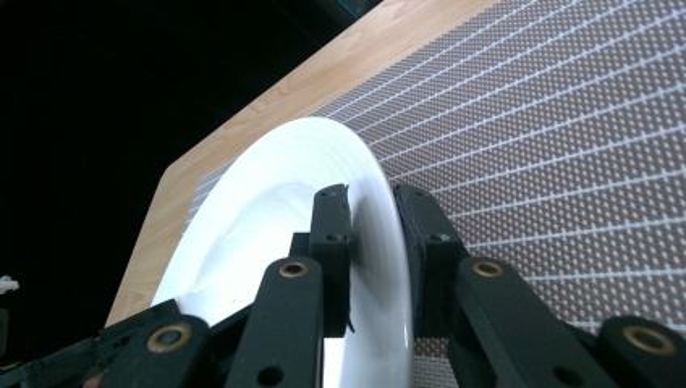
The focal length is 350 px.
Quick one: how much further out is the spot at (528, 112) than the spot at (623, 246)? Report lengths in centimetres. 4
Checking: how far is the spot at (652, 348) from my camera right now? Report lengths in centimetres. 5
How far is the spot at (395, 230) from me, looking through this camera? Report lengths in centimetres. 8
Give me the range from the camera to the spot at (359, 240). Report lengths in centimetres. 9
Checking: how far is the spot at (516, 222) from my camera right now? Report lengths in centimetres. 12
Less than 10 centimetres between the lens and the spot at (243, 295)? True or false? False.
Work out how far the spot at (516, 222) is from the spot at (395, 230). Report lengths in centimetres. 6
